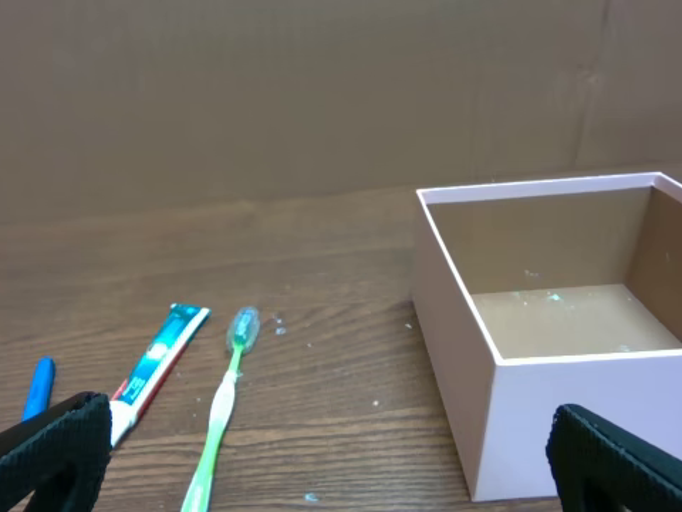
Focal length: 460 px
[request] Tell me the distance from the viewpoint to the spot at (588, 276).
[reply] Around 40.0 centimetres
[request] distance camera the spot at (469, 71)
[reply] Around 55.7 centimetres
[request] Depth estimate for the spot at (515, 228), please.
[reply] Around 37.1 centimetres
